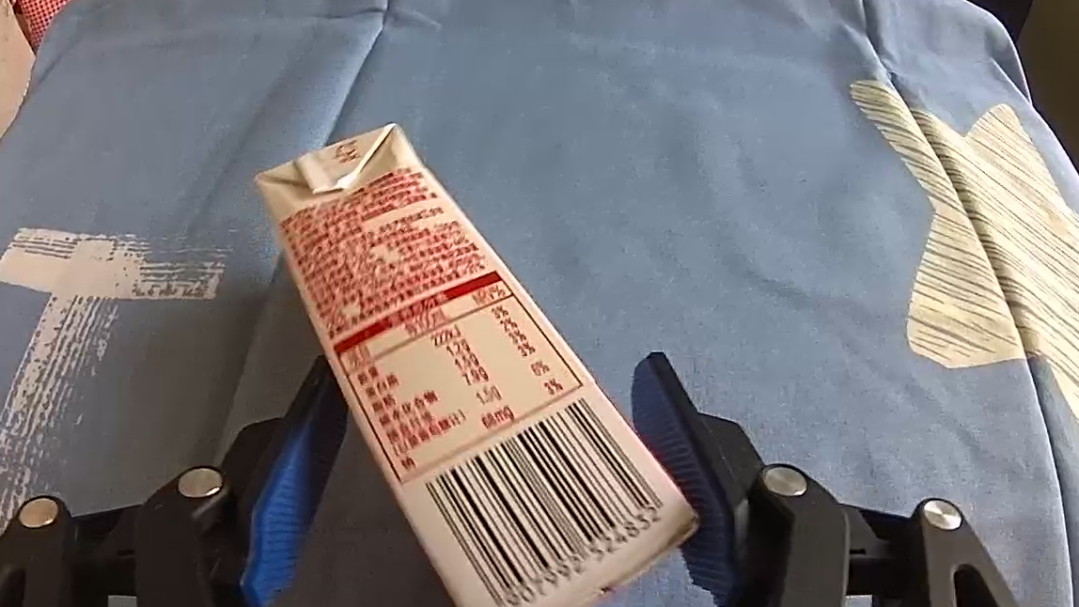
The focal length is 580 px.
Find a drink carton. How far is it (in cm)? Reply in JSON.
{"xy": [460, 370], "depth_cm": 9.2}
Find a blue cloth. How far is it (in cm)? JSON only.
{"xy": [676, 133], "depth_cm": 20.9}
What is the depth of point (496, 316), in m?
0.098
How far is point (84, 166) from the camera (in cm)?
20.9
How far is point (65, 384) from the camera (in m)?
0.142
